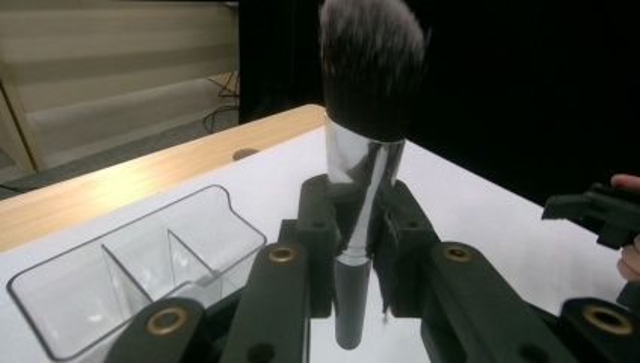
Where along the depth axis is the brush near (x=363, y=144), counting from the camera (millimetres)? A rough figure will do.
Around 70 mm.
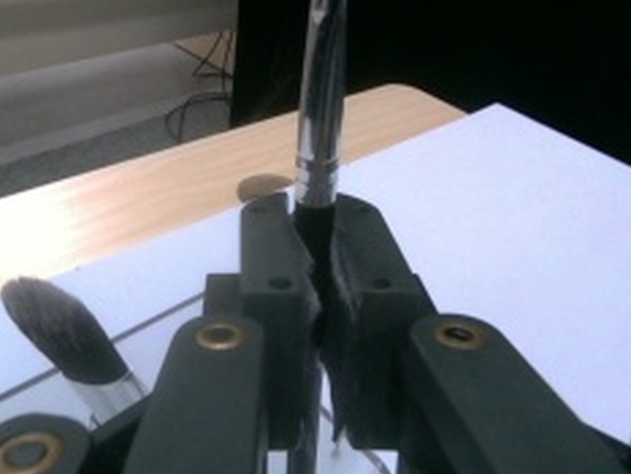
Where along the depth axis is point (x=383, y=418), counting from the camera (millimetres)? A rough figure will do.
Around 84 mm.
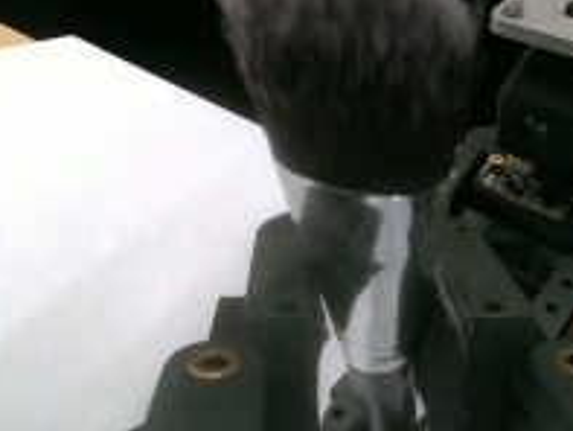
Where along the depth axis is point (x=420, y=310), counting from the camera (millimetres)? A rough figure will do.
Around 86 mm.
